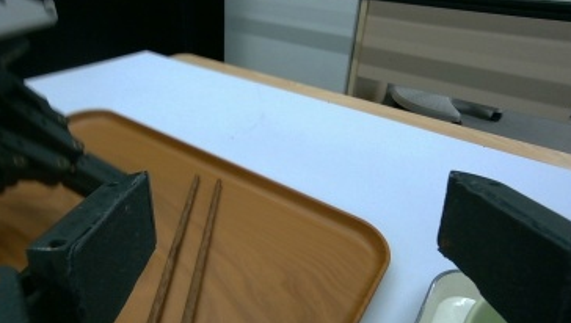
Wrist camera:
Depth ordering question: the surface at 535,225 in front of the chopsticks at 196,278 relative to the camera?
Yes

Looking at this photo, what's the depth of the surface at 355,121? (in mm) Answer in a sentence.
The depth of the surface at 355,121 is 443 mm.

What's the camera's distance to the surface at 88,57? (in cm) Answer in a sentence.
The range from the camera to the surface at 88,57 is 113.1 cm.

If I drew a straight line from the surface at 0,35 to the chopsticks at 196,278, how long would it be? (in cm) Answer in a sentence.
The Euclidean distance from the surface at 0,35 to the chopsticks at 196,278 measures 16.9 cm.

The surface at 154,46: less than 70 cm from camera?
No

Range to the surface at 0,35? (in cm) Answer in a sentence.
In this image, the depth of the surface at 0,35 is roughly 16.0 cm.

